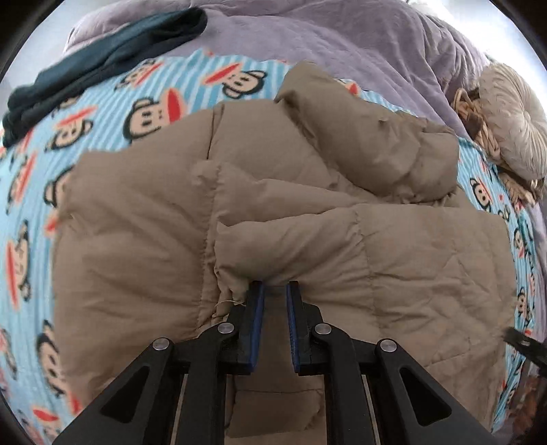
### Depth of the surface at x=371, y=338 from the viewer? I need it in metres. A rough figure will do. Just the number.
0.10

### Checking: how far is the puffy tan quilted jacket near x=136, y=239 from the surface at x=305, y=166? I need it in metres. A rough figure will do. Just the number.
0.11

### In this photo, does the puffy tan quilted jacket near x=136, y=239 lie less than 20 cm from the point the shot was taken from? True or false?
true

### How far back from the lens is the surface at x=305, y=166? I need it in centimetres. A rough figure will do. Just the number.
14

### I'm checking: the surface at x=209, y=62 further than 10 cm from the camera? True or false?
true

